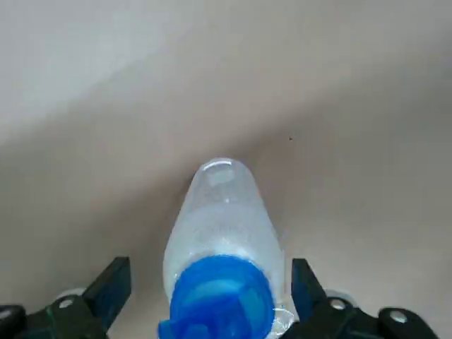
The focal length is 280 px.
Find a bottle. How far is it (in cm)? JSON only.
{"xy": [223, 261], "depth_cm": 15.5}
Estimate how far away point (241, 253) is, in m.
0.163
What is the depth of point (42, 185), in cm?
38.8
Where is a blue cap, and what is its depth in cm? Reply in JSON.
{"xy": [222, 300], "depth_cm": 14.0}
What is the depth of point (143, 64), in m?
0.348
